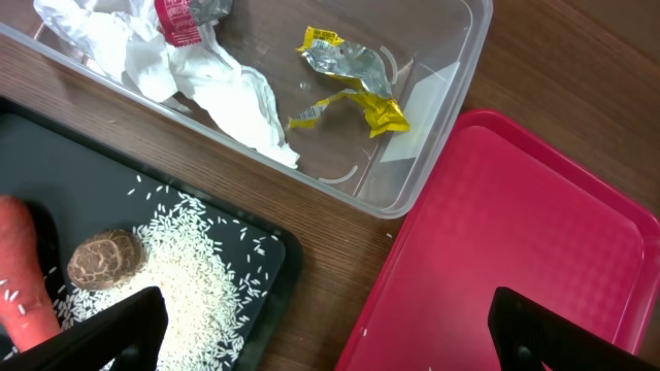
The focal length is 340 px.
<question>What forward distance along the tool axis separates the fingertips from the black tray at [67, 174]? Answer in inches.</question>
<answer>About 6.5 in along the axis.</answer>
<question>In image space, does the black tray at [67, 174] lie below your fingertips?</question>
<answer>No.</answer>
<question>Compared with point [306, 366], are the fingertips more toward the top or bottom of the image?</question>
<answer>The fingertips are nearer the top of the image than point [306, 366].</answer>
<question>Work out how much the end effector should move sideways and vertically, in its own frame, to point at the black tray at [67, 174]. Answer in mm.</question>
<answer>The gripper should go 205 mm to the left and 33 mm down.</answer>
